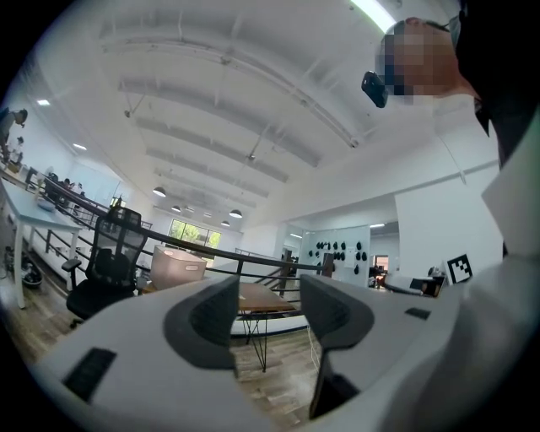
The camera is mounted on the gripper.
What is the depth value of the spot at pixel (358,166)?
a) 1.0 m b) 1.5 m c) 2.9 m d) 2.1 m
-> d
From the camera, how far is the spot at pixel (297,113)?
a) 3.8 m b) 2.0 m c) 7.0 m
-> b
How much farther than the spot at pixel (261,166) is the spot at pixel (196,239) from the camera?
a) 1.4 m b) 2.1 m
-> b
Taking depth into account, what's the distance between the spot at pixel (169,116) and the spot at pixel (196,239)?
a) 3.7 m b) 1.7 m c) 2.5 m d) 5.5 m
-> d
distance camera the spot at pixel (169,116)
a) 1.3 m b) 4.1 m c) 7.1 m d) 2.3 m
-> d
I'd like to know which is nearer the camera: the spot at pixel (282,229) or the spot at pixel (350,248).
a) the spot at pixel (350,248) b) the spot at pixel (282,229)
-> a
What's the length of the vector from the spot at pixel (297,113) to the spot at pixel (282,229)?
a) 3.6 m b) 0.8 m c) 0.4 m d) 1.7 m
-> a
